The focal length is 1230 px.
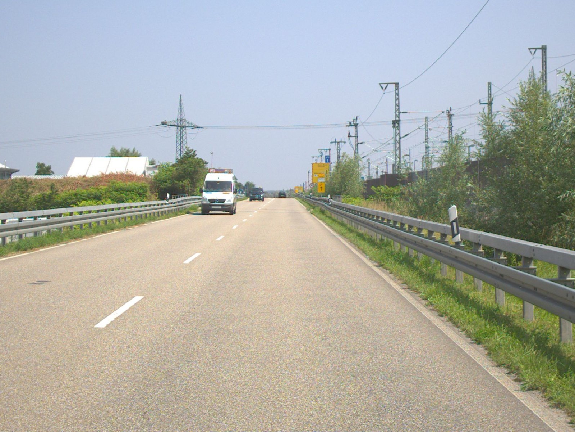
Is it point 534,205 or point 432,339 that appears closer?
point 432,339

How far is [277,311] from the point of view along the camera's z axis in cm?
1528

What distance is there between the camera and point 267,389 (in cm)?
941

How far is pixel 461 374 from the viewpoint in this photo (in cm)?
1024

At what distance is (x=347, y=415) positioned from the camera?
8283 millimetres

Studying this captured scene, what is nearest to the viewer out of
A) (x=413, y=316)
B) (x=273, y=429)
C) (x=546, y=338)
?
(x=273, y=429)

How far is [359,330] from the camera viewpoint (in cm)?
1341

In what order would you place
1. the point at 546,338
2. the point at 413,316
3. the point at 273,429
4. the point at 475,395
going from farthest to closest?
the point at 413,316, the point at 546,338, the point at 475,395, the point at 273,429

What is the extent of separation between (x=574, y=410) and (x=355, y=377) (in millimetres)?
2094

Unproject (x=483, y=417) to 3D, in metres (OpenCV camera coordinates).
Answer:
(1.33, 1.36, 8.37)

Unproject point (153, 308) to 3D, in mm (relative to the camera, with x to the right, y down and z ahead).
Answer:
(-1697, 1163, 15568)

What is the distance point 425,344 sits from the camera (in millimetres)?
12198

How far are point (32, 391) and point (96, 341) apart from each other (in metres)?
3.01

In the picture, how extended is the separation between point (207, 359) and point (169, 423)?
298 centimetres

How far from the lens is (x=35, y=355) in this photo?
11097mm

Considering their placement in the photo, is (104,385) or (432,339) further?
(432,339)

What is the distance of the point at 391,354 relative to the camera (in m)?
11.5

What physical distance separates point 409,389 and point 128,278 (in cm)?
1169

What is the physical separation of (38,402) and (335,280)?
12.3 metres

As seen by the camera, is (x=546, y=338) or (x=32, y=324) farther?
(x=32, y=324)

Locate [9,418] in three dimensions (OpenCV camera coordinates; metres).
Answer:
(-1.84, 1.33, 8.16)

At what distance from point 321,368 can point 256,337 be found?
2323 millimetres

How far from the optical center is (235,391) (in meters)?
9.21
